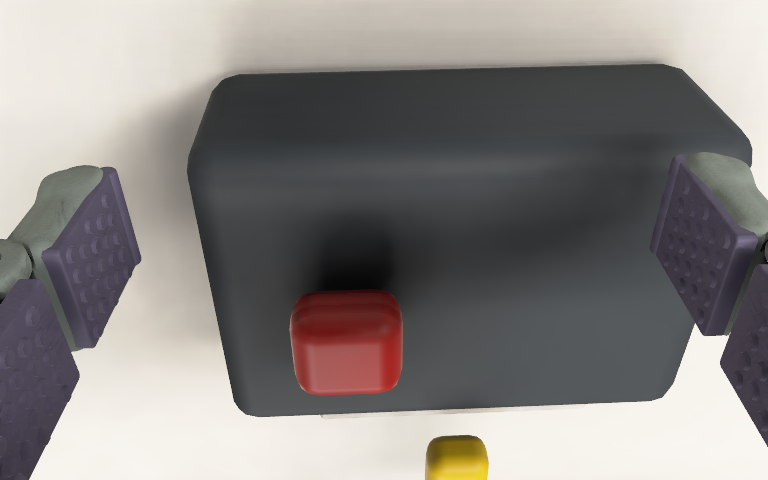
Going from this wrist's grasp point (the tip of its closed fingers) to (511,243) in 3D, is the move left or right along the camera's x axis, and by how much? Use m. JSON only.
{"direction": "right", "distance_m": 0.028}

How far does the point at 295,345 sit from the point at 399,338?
0.024m

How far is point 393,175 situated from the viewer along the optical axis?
0.151m

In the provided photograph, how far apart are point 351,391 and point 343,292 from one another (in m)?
0.024

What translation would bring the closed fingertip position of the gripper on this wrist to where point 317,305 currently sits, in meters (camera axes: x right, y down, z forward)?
(-0.017, 0.022, 0.016)

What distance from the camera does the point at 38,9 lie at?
0.575 feet

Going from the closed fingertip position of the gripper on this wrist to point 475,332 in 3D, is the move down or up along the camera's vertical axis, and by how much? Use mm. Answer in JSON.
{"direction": "down", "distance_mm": 31}

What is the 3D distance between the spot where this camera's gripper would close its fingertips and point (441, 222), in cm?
2.2

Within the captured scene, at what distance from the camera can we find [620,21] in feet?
0.603

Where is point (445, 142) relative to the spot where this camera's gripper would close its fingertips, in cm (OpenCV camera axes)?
(1.1, -1.5, 1.2)

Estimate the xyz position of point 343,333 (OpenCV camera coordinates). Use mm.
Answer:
(-9, 21, 153)

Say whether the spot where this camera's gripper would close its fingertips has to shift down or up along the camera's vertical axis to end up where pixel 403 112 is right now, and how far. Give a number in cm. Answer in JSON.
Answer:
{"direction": "up", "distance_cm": 2.3}

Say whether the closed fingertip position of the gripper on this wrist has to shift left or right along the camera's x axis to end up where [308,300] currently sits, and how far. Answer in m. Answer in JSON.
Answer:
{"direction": "left", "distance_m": 0.019}

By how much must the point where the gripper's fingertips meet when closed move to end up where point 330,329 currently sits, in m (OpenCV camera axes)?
(-0.014, 0.027, 0.013)

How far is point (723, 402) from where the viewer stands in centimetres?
28.0

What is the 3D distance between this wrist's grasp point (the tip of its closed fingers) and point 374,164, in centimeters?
1.5

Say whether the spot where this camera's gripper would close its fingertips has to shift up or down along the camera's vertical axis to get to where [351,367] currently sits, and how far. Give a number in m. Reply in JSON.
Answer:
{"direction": "down", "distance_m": 0.036}

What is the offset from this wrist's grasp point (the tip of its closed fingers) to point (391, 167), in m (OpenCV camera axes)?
(0.000, -0.009, 0.011)

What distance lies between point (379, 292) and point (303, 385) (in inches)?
1.13

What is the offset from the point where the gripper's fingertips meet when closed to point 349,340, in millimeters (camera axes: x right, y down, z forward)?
(-10, 29, 14)
